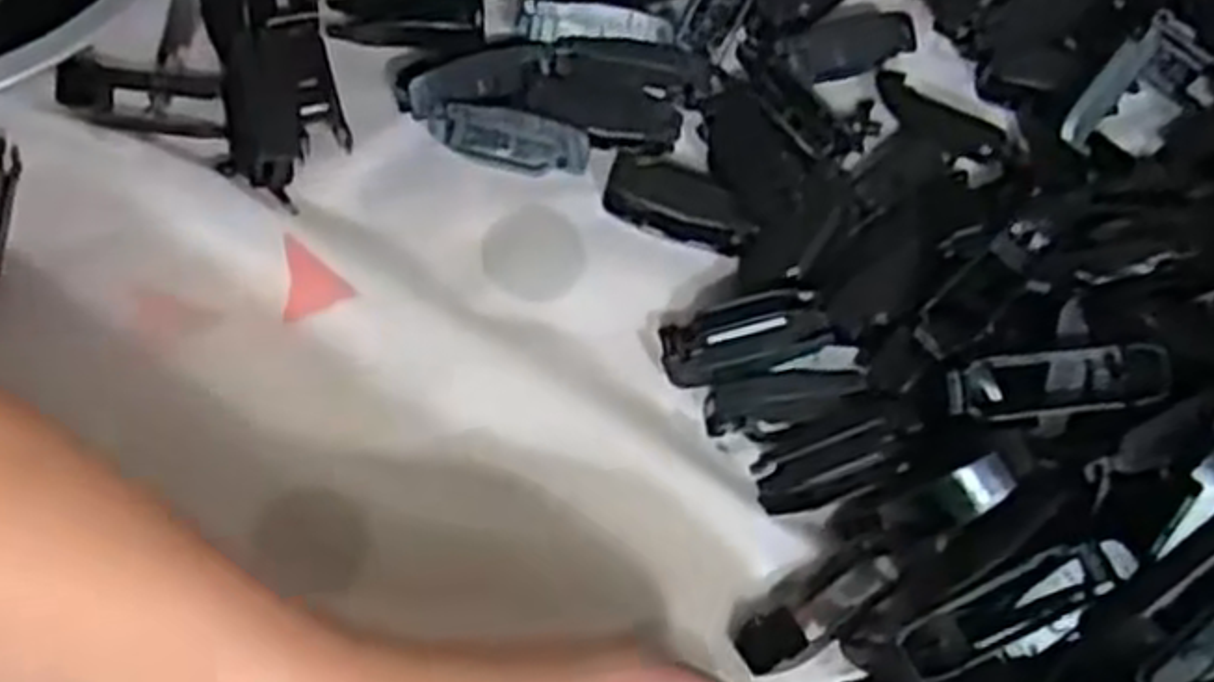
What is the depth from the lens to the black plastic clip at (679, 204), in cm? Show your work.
Edge pixels: (606, 176), (755, 230)
True span across the view: about 4.9 cm
Apparent span = sqrt((755 - 606)^2 + (230 - 176)^2) = 158 px
Focal length: about 1290 px
Distance = focal length * true span / apparent span = 1290 * 4.9 / 158 = 40.0 cm
